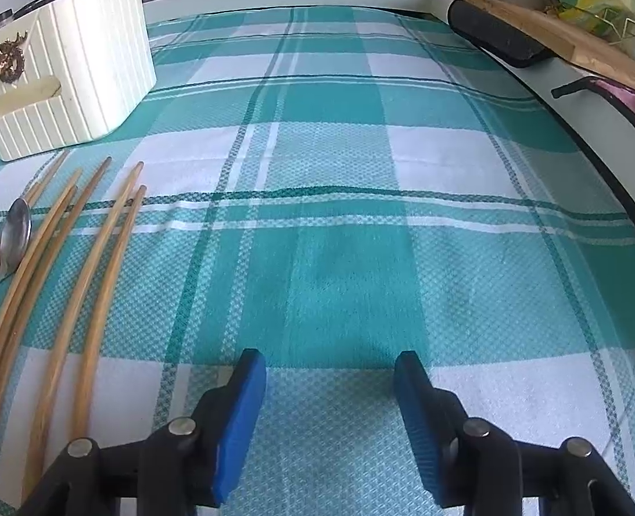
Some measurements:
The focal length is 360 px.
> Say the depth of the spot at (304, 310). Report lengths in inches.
5.5 inches
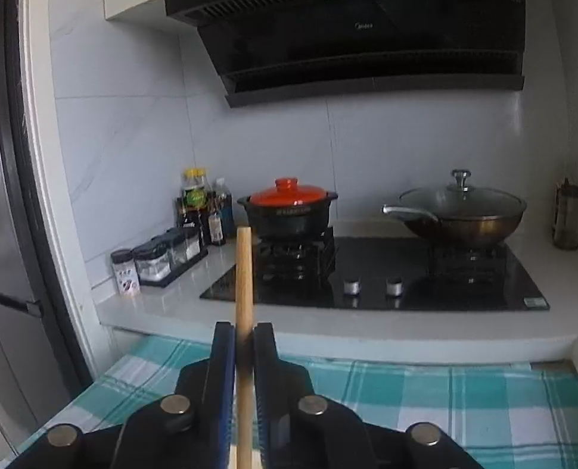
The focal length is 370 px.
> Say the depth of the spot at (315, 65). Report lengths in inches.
36.3 inches
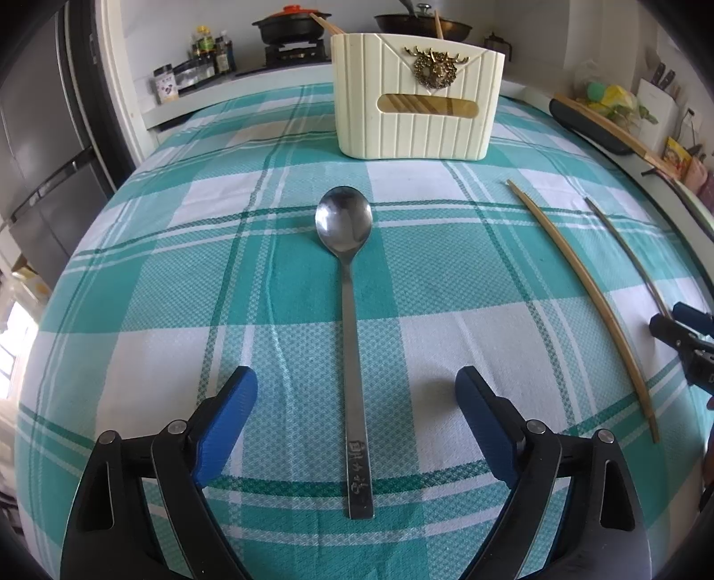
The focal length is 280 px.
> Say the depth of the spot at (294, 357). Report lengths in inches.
4.8 inches
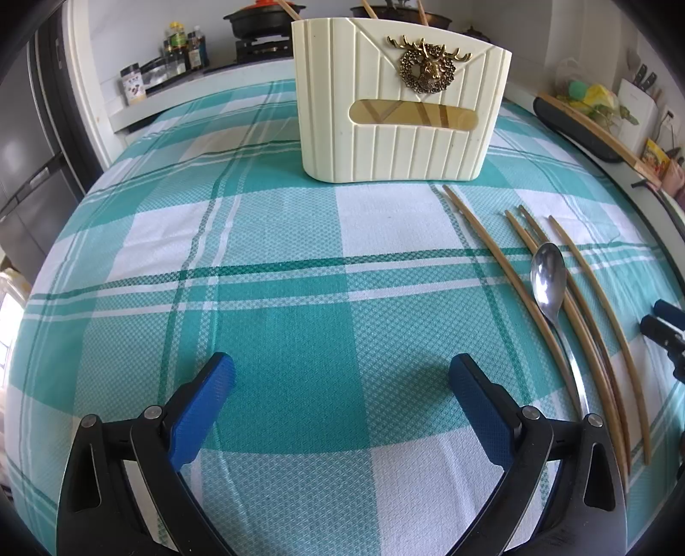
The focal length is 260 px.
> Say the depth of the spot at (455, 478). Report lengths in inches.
3.1 inches
